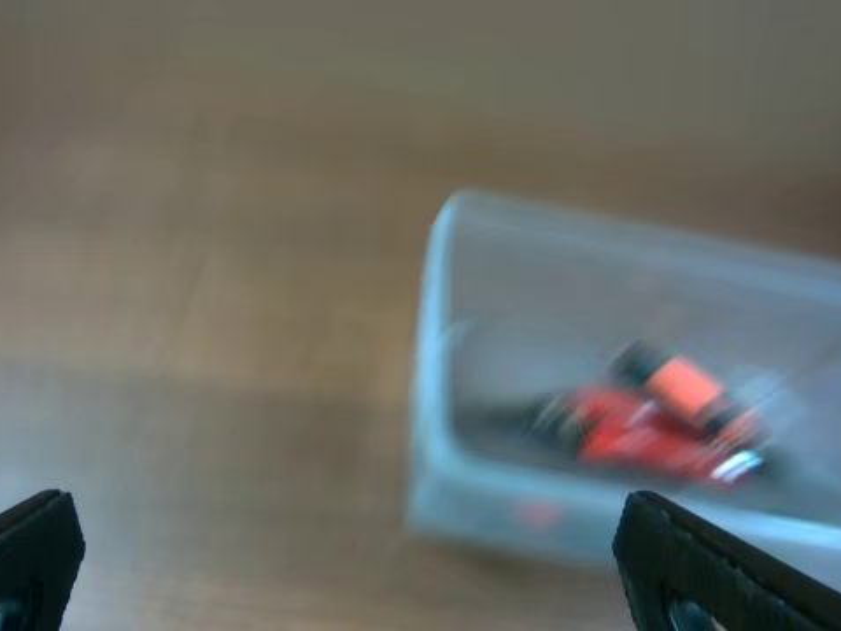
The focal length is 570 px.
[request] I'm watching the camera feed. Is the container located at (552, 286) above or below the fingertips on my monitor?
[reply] Above
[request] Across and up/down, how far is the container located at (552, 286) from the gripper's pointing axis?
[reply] 13.8 cm to the right, 8.2 cm down
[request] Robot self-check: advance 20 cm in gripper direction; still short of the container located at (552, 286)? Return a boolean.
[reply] True
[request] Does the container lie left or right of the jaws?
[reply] right
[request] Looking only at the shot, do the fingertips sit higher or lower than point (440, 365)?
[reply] Lower
